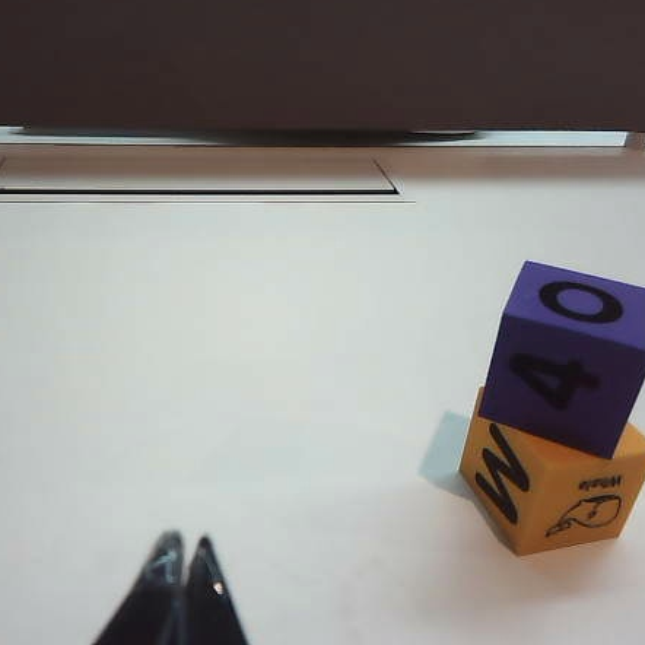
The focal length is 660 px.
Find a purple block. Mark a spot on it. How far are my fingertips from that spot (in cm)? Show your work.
Where the fingertips would meet: at (188, 562), depth ~ 9.5 cm
Purple block: at (577, 339), depth ~ 24.1 cm
Forward = object depth - fingertip depth = 24.1 - 9.5 = 14.6 cm
Right of the fingertips ~ 12.6 cm
Down from the fingertips ~ -2.2 cm
Straight-line distance = sqrt(forward**2 + right**2 + down**2) = sqrt(14.6**2 + 12.6**2 + (-2.2)**2) = 19.4 cm
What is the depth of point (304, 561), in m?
0.271
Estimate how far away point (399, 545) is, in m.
0.279
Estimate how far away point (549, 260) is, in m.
0.516
